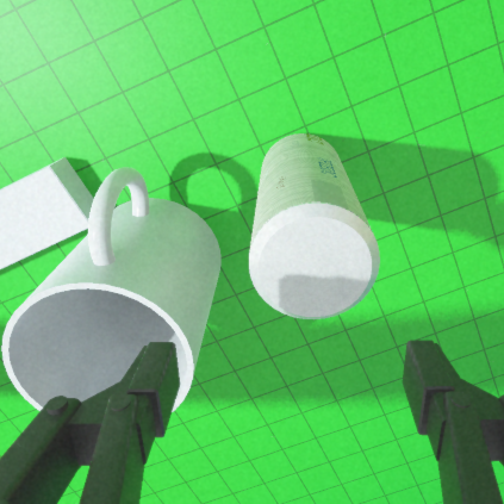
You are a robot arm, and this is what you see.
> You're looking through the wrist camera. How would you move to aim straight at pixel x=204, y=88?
5.3 cm left and 5.7 cm up
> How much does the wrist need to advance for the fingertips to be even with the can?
approximately 4.9 cm
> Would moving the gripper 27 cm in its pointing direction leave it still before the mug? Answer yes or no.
no
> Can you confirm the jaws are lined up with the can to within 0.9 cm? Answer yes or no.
no
